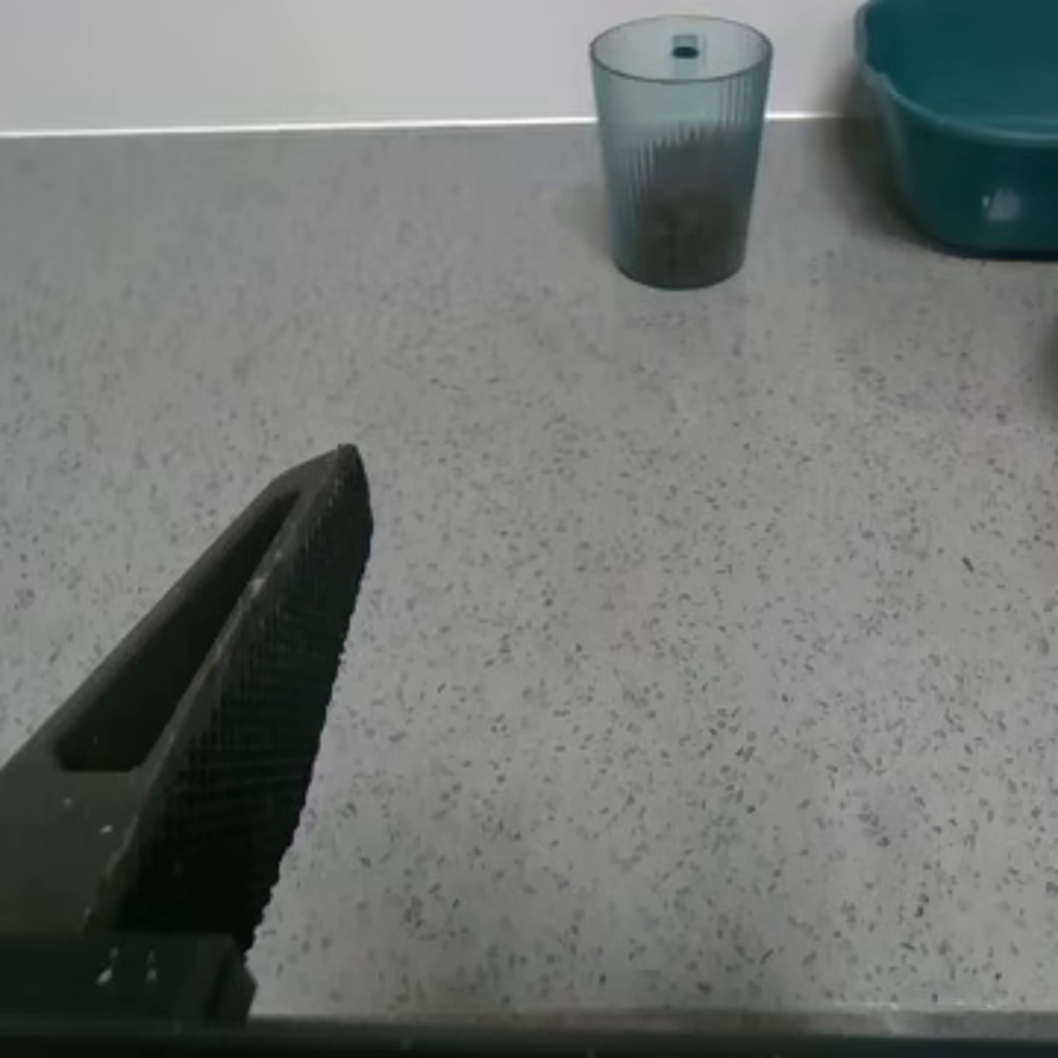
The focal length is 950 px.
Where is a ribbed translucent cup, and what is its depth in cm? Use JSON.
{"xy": [671, 221], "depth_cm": 45.8}
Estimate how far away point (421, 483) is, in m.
0.39
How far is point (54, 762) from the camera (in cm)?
7.4
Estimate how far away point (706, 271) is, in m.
0.48
